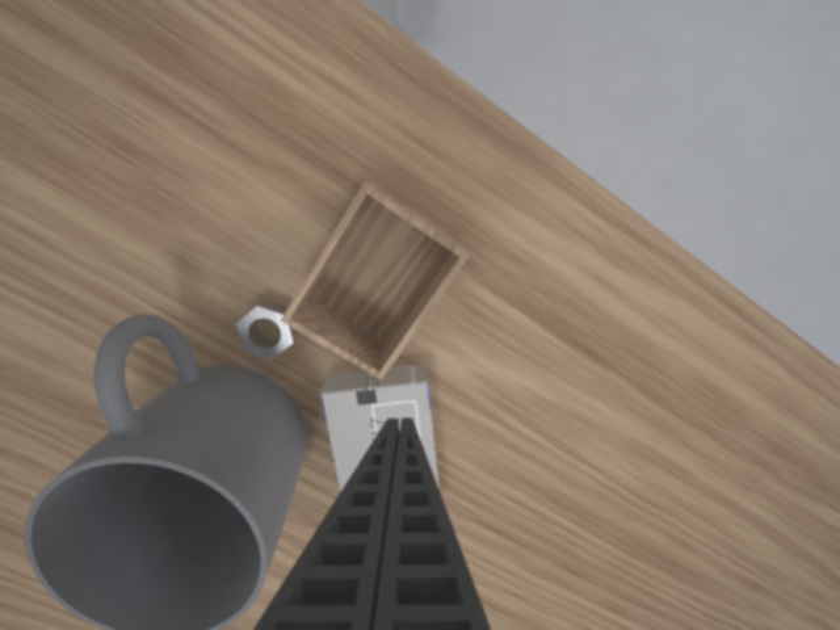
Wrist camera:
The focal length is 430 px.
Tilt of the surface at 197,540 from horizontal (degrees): 88 degrees
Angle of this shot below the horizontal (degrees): 72 degrees
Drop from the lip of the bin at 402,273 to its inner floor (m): 0.039 m
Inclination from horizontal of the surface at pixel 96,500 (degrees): 89 degrees
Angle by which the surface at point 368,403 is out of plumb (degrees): 90 degrees
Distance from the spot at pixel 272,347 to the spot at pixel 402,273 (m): 0.078 m
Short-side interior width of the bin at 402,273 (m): 0.047 m
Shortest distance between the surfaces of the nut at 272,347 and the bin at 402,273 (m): 0.009 m
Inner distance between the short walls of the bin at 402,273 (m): 0.064 m
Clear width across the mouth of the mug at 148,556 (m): 0.088 m
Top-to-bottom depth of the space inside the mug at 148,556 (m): 0.084 m
